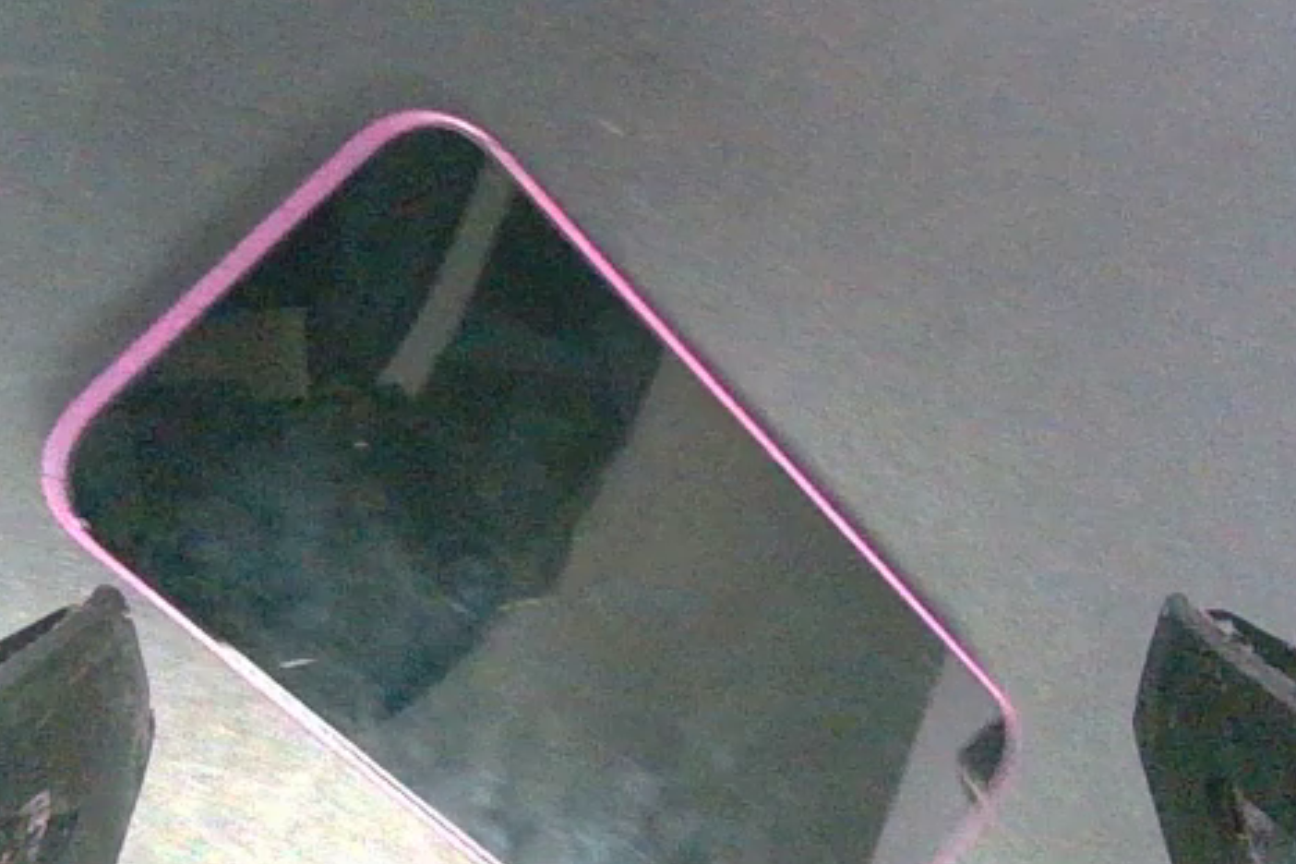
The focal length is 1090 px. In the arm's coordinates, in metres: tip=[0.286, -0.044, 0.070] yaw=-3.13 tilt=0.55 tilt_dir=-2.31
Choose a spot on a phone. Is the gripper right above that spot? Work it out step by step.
Phone: at (527, 560)
Going straight down, the gripper lands at: (487, 514)
Offset right in the image ≈ 0.005 m
Offset up in the image ≈ -0.006 m
Image right, in the arm's axes = (cos(yaw), sin(yaw)) = (cos(-3.13), sin(-3.13)) = (-1.000, -0.012)
Image up, in the arm's axes = (-sin(yaw), cos(yaw)) = (0.012, -1.000)
Move = offset right × image right + offset up × image up = 0.005 × (-1.000, -0.012) + (-0.006) × (0.012, -1.000) = (-0.005, 0.006) m
Target = tip + move = (0.286, -0.044) + (-0.005, 0.006) = (0.281, -0.038) m
Length of the move = √((-0.005)² + 0.006²) = 0.008 m
Lined up (within 0.02 m)? 0.008 < 0.02, so yes
